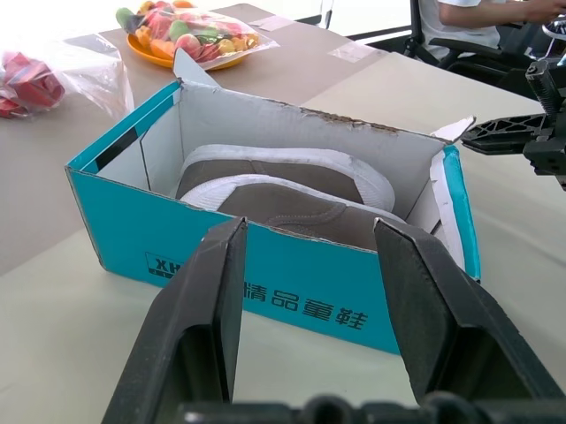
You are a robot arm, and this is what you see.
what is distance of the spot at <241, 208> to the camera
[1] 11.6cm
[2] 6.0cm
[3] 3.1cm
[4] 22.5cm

4

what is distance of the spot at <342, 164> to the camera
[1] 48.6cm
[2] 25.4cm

2

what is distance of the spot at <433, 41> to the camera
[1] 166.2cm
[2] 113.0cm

2

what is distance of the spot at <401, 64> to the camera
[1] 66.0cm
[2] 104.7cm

1

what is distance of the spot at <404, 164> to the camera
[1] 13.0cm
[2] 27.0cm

2

